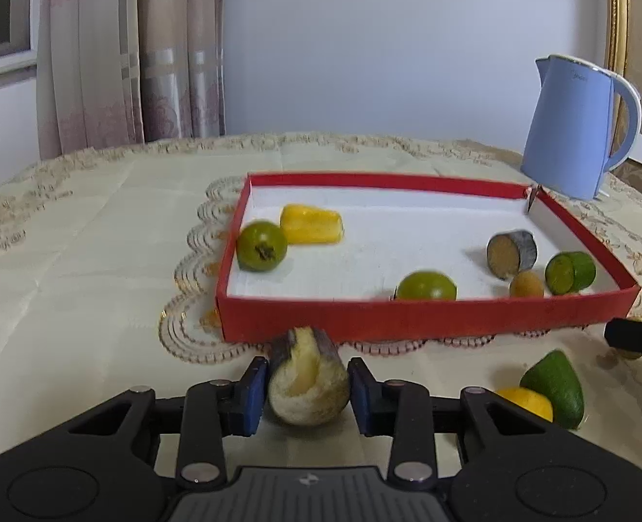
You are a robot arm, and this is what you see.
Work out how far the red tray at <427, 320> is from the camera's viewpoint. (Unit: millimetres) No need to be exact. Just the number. 190
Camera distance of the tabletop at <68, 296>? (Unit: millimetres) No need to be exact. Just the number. 214
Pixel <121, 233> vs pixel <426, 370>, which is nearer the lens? pixel <426, 370>
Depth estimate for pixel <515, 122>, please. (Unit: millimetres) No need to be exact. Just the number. 1004
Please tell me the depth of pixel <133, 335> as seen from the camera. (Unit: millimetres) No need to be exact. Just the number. 192
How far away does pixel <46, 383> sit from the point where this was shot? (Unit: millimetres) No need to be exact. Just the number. 151
